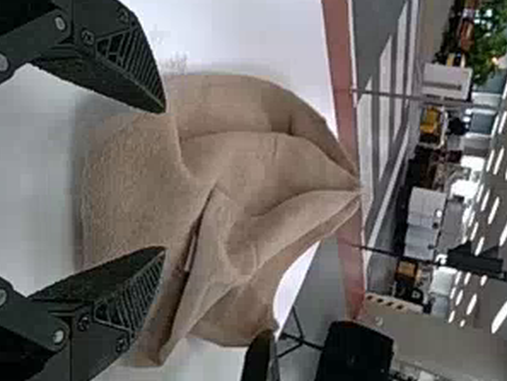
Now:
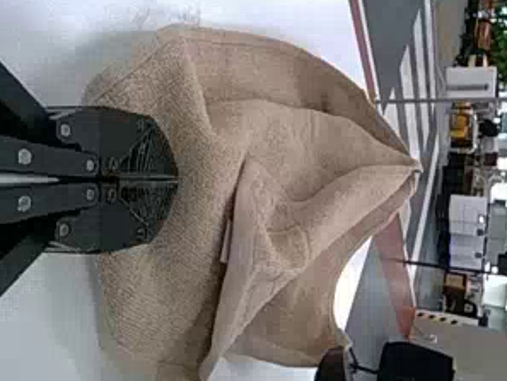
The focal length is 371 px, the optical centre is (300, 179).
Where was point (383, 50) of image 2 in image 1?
[365, 40]
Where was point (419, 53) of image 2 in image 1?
[400, 45]
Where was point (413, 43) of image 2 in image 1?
[397, 34]
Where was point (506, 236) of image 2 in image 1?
[458, 231]
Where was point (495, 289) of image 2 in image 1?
[443, 278]
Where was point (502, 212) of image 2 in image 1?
[458, 209]
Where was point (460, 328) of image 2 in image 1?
[403, 314]
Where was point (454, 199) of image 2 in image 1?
[416, 191]
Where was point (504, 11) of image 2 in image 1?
[488, 13]
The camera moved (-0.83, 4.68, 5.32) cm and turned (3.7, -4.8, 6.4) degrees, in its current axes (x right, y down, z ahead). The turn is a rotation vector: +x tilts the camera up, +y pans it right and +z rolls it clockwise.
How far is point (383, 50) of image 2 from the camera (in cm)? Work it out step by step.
In image 1: (365, 40)
Lens distortion: small
With the camera's turn undone = (365, 40) rotated by (-3.7, 4.8, -6.4) degrees = (381, 57)
Shift in y = 57 - 50 = 7 px, too small to triangulate
Depth: about 368.4 cm
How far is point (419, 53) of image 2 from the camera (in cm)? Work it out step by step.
In image 1: (400, 45)
Lens distortion: small
With the camera's turn undone = (400, 45) rotated by (-3.7, 4.8, -6.4) degrees = (417, 57)
Shift in y = 57 - 53 = 4 px, too small to triangulate
Depth: about 516.7 cm
